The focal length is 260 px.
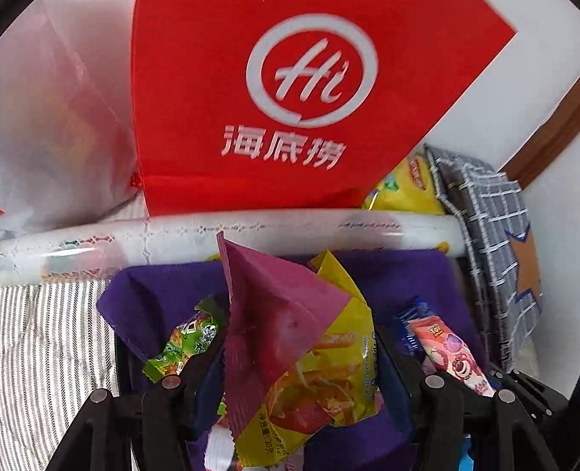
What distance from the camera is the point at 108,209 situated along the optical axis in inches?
7.86

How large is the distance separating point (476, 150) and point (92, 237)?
592 millimetres

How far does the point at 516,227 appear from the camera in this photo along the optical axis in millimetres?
351

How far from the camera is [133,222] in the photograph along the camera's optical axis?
0.542ft

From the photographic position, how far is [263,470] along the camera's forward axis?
9.1 cm

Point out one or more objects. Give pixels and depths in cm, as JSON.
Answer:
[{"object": "yellow-and-magenta snack bag", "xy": [298, 351], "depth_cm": 8.3}]

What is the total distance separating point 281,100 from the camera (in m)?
0.158

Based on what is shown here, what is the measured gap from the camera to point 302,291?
95 millimetres

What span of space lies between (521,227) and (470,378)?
0.390 metres

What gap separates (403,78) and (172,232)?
192mm

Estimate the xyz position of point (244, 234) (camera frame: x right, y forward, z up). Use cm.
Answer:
(-3.3, 19.0, 0.1)

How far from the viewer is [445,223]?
28.9 cm

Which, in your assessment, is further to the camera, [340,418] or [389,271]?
[389,271]

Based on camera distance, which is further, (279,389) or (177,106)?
(177,106)

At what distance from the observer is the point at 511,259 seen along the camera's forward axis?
0.328 metres

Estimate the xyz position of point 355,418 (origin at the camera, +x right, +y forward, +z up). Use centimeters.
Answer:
(2.5, 8.1, -7.0)

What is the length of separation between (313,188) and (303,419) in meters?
0.192

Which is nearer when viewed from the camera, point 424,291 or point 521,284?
point 424,291
